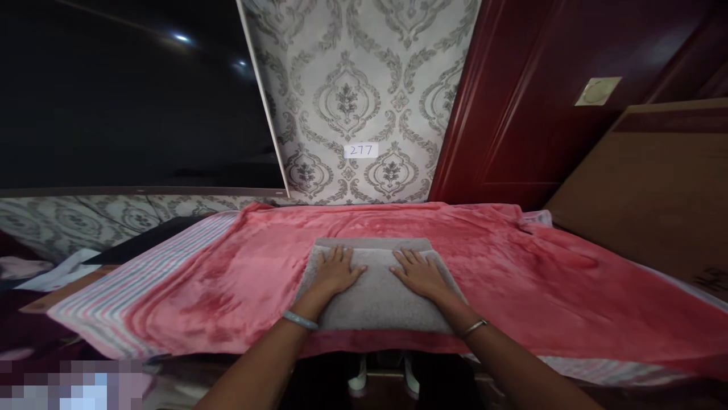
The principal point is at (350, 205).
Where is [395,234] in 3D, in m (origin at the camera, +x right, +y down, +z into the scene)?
(0.154, 0.132, 0.630)

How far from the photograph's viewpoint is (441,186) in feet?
2.484

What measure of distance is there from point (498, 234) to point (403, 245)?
1.166 feet

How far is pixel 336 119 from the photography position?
634 millimetres

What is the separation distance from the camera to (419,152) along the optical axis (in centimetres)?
70.1

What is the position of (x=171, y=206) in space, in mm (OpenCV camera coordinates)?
(-890, 12, 913)

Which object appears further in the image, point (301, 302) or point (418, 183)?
point (418, 183)

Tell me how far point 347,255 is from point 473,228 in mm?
498

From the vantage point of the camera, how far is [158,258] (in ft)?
1.848

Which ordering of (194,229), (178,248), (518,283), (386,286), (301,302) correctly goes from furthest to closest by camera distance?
(194,229)
(178,248)
(518,283)
(386,286)
(301,302)

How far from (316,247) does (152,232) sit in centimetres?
67.4

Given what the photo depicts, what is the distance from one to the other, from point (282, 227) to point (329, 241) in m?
0.234

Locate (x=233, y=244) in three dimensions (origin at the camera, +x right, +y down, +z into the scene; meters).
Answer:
(-0.374, 0.165, 0.585)

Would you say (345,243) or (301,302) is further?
(345,243)

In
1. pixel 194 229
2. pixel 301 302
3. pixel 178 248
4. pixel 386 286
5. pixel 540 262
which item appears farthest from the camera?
pixel 194 229

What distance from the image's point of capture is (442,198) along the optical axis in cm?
78.6

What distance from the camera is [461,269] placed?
0.488m

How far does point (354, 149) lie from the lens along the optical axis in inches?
27.41

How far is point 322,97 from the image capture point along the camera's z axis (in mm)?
596

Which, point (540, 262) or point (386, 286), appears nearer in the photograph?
point (386, 286)

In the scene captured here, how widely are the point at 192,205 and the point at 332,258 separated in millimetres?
861

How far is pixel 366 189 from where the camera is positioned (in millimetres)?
809

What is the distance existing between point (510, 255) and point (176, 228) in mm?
1177
